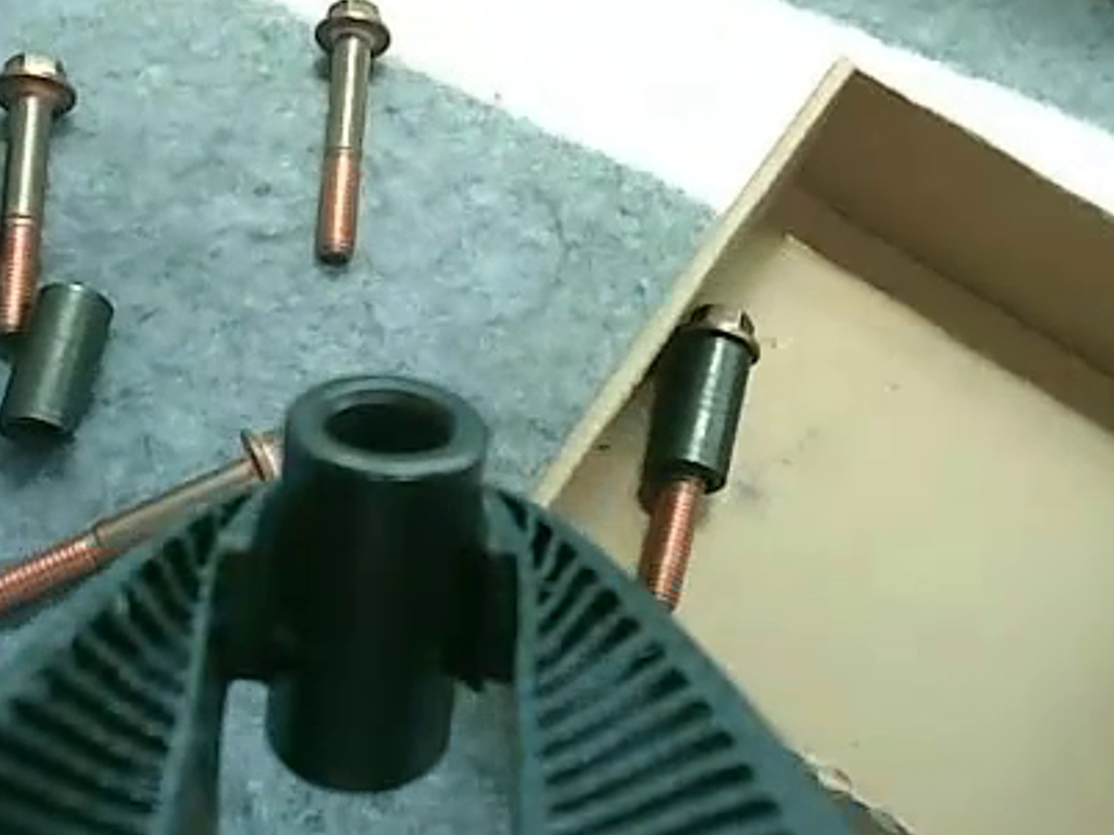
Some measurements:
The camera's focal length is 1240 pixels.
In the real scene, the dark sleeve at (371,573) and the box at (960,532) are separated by 23.2cm, point to point.
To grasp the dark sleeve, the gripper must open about 2.1cm.
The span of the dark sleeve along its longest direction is 3.8cm.
